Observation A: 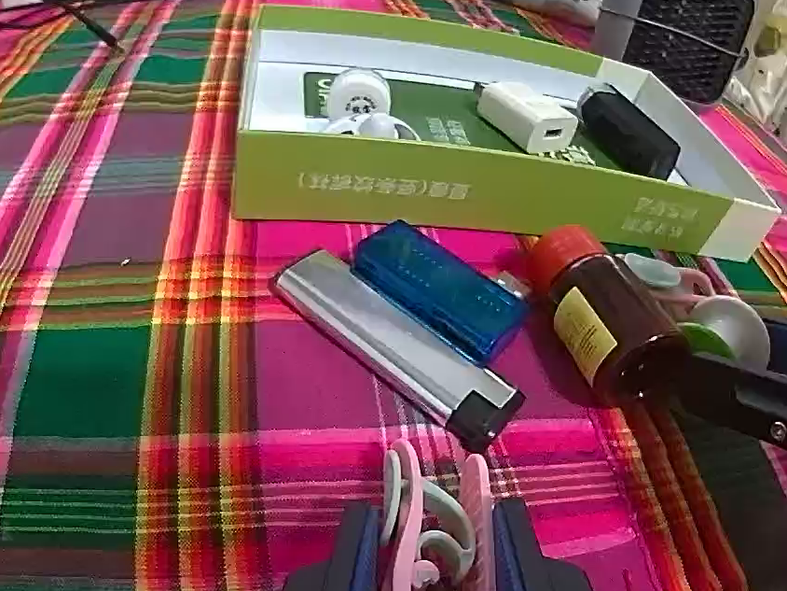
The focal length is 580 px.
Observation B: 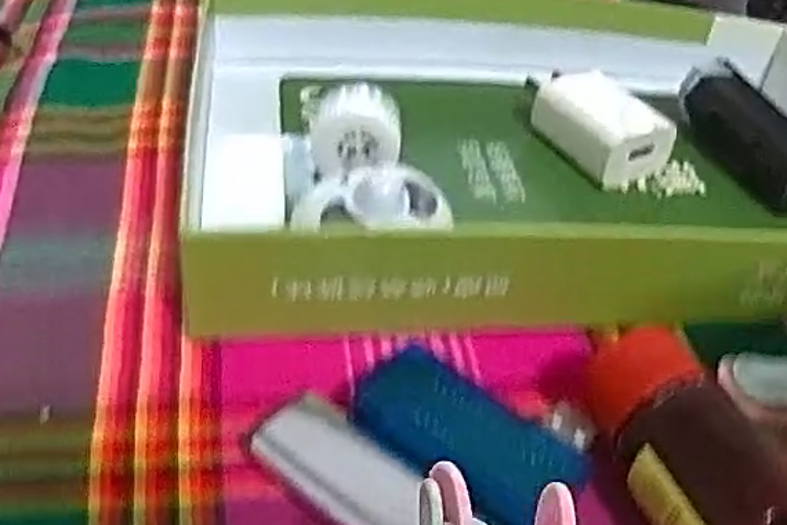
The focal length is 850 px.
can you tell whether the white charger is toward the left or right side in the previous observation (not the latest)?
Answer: right
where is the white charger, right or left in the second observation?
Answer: right
